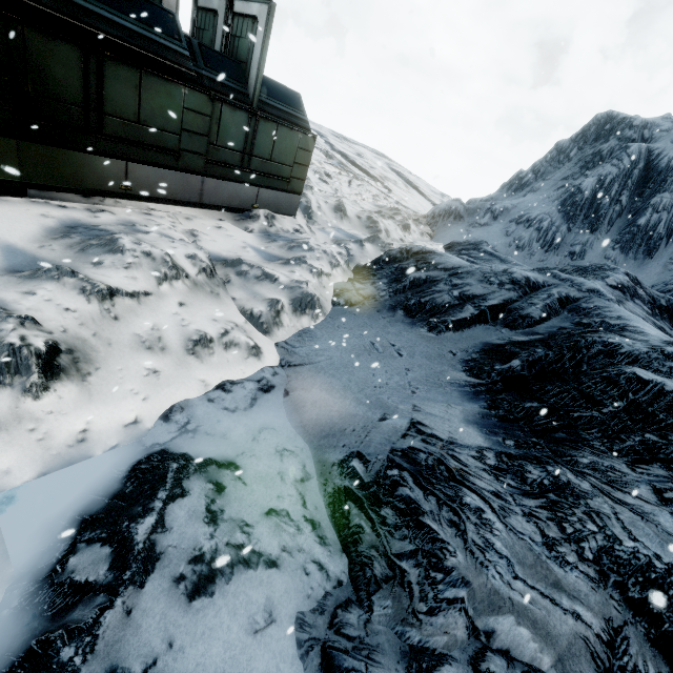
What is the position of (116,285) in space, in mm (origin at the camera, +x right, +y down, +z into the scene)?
(-3248, -752, 4961)

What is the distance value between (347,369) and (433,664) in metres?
4.13

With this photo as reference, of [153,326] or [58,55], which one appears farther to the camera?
[58,55]

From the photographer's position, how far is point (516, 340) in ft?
24.7

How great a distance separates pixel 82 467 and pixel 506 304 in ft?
29.6

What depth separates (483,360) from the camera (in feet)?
22.4

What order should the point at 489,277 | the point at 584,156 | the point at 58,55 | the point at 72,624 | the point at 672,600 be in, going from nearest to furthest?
the point at 72,624, the point at 672,600, the point at 58,55, the point at 489,277, the point at 584,156

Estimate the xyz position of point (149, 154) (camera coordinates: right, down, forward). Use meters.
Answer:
(-4.21, -4.12, 7.60)

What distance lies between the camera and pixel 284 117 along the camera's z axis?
987cm

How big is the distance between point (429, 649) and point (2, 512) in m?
4.14

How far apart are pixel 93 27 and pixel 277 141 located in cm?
476

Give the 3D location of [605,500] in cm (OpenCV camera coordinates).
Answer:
(283, 172, 355)

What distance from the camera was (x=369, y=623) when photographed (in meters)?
3.01

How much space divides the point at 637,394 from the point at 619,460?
46.6 inches

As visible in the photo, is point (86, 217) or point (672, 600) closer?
point (672, 600)

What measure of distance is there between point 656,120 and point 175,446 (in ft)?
100

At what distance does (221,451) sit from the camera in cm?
437

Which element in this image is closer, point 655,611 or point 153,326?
point 655,611

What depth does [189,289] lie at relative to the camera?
6055mm

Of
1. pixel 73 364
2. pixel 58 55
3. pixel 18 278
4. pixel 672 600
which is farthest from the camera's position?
pixel 58 55

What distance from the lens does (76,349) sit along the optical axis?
418 cm

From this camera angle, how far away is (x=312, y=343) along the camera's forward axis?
6.81 m

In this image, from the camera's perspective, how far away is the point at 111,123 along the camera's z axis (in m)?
6.83
